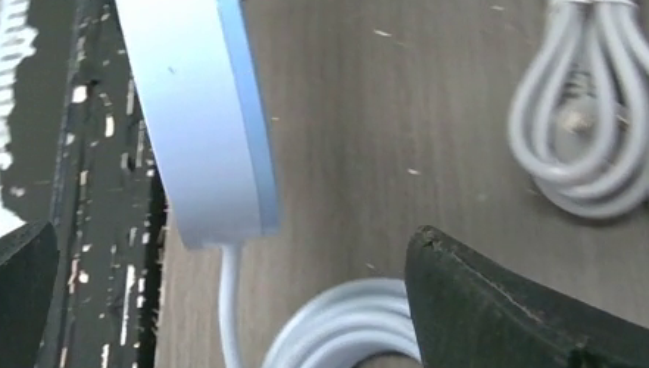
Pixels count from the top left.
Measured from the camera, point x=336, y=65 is 339 millimeters away.
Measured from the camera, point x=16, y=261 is 118 millimeters away.
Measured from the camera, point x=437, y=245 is 133 millimeters away.
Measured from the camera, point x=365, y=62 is 336 millimeters away.
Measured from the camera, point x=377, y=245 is 306 millimeters away.
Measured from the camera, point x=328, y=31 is 347 millimeters away.
